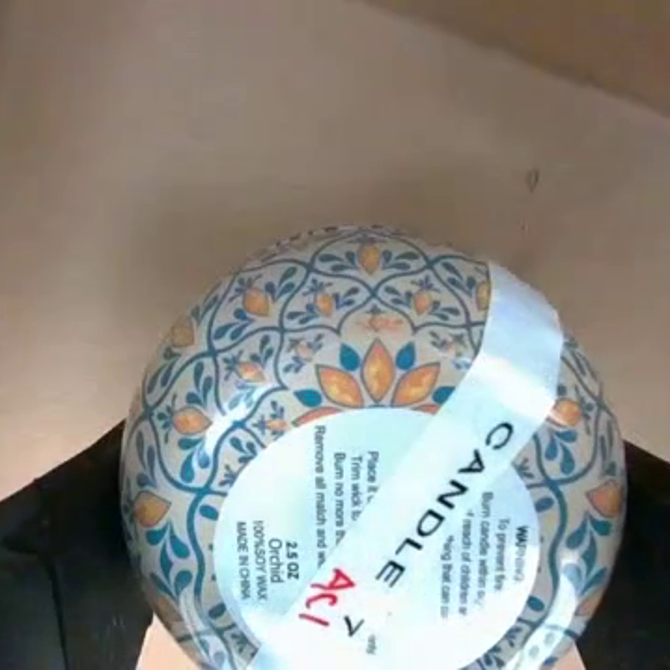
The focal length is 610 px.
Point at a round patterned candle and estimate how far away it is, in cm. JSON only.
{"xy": [374, 471], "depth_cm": 6.8}
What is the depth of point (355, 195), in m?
0.14
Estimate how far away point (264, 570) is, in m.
0.07
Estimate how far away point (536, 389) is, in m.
0.07
